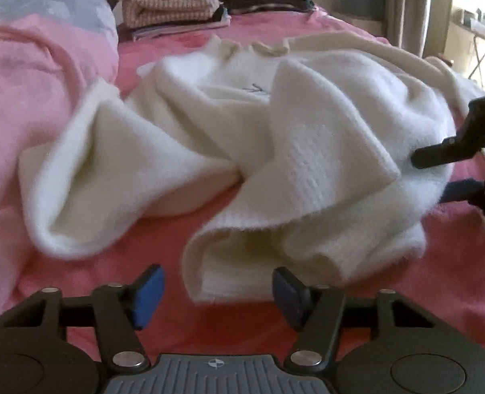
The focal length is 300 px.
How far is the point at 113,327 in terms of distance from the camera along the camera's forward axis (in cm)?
6.8

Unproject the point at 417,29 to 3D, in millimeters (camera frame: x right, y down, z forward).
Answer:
(943, -873, 1194)

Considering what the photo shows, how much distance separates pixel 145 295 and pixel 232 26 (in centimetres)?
73.1

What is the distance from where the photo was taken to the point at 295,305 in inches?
3.79

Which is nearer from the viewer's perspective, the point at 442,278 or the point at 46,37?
the point at 442,278

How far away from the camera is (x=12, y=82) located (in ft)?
0.855

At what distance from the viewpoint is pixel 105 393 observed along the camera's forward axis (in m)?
0.046

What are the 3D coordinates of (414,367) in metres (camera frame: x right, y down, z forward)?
(0.040, 0.039, 0.052)

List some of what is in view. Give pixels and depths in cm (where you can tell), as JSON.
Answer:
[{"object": "pink bed sheet", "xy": [144, 259]}, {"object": "fluffy white sweater", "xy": [257, 130], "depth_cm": 26.0}]

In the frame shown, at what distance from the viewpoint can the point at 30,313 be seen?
0.068 meters

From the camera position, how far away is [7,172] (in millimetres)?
210

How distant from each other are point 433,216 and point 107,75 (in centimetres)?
45.0

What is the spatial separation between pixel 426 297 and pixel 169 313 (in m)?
0.161

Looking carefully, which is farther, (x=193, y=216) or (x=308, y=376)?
(x=193, y=216)

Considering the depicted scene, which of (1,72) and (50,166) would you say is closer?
(50,166)

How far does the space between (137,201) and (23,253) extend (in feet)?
0.338

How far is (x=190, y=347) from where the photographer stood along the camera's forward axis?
15.4cm

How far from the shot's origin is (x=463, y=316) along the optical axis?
13.8 centimetres
